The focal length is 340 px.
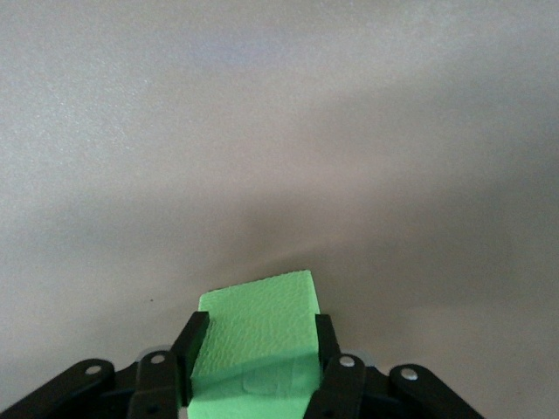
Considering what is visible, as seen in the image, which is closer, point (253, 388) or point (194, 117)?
point (253, 388)

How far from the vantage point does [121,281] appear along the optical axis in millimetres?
177

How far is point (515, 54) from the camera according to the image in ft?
0.481

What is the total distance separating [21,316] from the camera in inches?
7.20

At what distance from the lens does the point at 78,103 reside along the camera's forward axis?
0.151m

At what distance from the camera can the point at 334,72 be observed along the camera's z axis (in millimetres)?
148

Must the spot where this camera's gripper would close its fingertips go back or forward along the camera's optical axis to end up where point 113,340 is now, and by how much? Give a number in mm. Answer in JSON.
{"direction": "forward", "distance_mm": 24}

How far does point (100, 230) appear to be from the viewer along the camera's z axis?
16.9cm

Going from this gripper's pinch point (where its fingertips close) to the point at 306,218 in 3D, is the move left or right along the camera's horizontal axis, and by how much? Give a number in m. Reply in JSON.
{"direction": "right", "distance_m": 0.022}

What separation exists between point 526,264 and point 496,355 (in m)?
0.057

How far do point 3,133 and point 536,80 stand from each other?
0.243 m

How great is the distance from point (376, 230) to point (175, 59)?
123 millimetres

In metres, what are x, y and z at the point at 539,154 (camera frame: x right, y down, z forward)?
(0.122, -0.028, 0.159)

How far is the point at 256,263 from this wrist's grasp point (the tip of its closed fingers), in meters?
0.038

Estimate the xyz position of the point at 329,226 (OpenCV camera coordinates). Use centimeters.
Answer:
(2.4, 0.7, 16.9)

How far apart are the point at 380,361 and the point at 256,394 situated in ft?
0.320

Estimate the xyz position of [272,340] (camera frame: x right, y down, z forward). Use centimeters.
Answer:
(-0.4, 5.0, 13.1)

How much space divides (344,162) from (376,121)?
0.076ft

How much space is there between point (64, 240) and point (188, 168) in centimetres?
7.6

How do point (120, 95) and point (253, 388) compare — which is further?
point (120, 95)

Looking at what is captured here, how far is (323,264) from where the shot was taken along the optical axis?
175 mm

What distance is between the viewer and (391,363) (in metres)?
0.194

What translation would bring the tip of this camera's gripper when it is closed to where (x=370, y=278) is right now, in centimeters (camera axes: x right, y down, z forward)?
(5.7, -2.8, 1.3)

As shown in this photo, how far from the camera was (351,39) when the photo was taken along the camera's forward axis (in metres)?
0.145

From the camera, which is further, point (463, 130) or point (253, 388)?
point (463, 130)
